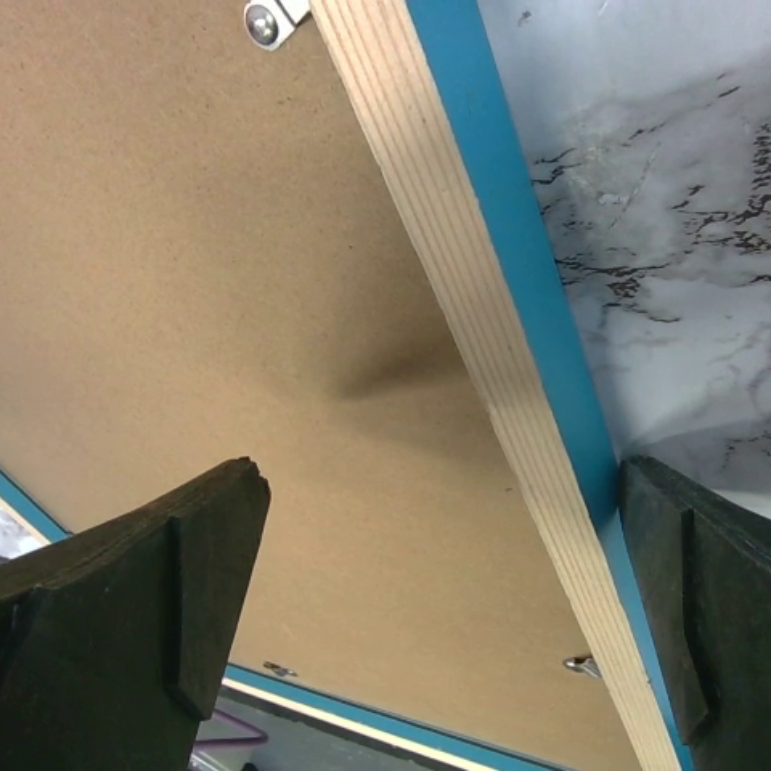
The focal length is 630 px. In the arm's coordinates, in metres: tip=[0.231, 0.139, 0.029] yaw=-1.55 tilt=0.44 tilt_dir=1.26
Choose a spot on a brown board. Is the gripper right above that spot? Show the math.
Brown board: at (190, 288)
Spot straight below the gripper: (462, 437)
Gap right in the picture ≈ -0.077 m
Gap up in the picture ≈ 0.025 m
Picture right, in the arm's axes = (cos(yaw), sin(yaw)) = (cos(-1.55), sin(-1.55)) = (0.021, -1.000)
Picture up, in the arm's axes = (-sin(yaw), cos(yaw)) = (1.000, 0.021)
Move = gap right × picture right + gap up × picture up = -0.077 × (0.021, -1.000) + 0.025 × (1.000, 0.021) = (0.023, 0.078) m
New position = tip + move = (0.231, 0.139) + (0.023, 0.078) = (0.254, 0.217) m
Distance to move = √(0.023² + 0.078²) = 0.081 m
Lined up (within 0.02 m)? 0.081 ≥ 0.02, so no
